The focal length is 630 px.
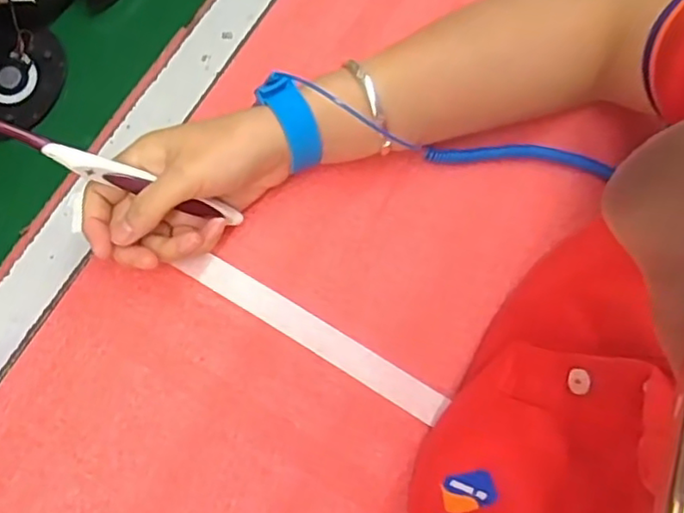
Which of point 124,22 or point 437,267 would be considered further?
point 124,22

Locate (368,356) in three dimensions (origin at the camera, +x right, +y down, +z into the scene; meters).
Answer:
(0.014, 0.061, 0.388)

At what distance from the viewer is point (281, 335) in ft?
1.257

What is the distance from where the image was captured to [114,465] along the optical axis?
349 mm

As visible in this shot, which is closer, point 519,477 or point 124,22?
point 519,477

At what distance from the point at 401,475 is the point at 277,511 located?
74 millimetres

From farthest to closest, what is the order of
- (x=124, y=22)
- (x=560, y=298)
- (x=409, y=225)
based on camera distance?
(x=124, y=22) > (x=409, y=225) > (x=560, y=298)

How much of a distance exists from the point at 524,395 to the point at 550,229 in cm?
13.6

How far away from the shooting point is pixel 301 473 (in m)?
0.365

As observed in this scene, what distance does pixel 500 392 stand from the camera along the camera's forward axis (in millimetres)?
341

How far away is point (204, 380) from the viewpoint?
1.210 feet

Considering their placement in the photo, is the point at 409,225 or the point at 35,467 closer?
the point at 35,467

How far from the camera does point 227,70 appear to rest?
426 mm

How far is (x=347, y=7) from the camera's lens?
1.481 feet

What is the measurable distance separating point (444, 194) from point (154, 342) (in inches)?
8.17

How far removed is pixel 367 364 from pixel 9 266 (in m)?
0.236

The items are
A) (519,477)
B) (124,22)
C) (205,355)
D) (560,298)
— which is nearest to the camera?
(519,477)

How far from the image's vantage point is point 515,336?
35.5 centimetres

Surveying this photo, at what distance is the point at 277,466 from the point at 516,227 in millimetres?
211

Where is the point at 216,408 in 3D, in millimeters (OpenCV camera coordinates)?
(-76, 91, 366)

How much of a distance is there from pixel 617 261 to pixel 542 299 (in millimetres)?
47

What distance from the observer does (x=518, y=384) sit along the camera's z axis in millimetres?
335

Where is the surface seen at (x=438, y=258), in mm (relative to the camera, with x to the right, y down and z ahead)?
(57, 2, 408)
